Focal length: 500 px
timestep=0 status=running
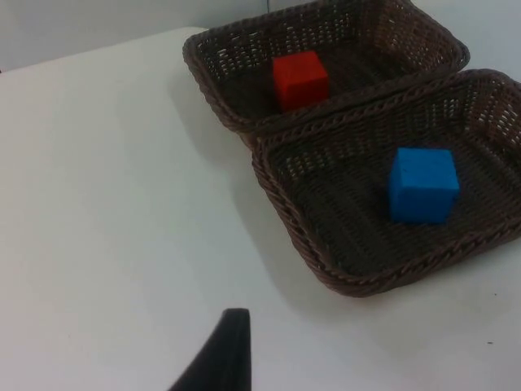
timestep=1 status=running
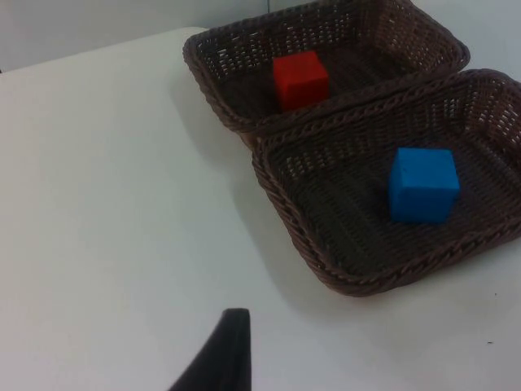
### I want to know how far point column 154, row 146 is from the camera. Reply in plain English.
About 580 millimeters.

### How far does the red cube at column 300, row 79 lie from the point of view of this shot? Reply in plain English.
Somewhere near 539 millimeters.

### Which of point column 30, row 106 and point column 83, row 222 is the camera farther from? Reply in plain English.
Point column 30, row 106 is the farther one.

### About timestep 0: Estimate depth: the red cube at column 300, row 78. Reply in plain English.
Around 539 millimeters.

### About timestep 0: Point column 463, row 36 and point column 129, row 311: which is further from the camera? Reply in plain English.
It would be point column 463, row 36.

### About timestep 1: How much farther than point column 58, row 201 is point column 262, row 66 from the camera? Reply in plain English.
Just about 106 millimeters.

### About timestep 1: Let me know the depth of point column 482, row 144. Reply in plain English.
Depth: 541 millimeters.

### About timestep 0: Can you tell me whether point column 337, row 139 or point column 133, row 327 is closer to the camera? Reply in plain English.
That would be point column 133, row 327.

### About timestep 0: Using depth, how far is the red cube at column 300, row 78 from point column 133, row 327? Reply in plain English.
About 304 millimeters apart.

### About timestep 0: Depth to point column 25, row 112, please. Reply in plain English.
Around 628 millimeters.

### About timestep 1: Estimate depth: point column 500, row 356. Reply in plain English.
405 millimeters or so.

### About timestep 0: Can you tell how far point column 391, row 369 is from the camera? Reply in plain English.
Maybe 402 millimeters.

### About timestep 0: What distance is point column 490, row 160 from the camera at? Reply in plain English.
About 525 millimeters from the camera.

